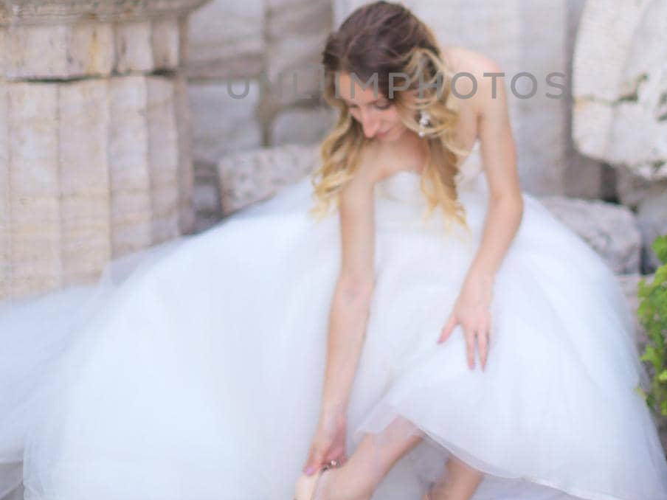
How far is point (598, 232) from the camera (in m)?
3.029
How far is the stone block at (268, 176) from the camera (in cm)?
324.0
